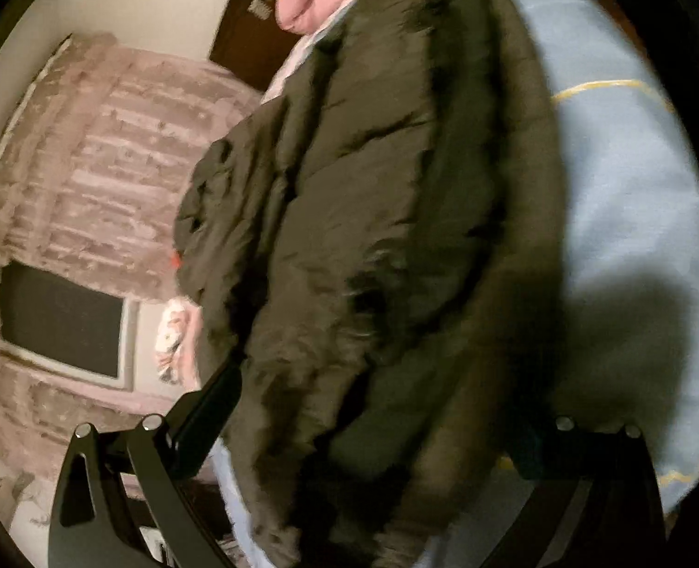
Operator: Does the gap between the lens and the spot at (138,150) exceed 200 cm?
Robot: no
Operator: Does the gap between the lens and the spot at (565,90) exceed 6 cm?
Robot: yes
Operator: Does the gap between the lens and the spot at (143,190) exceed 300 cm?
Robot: no
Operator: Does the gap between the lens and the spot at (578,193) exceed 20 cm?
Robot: no
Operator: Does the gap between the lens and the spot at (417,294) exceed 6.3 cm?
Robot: yes
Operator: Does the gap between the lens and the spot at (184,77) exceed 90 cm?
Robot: yes
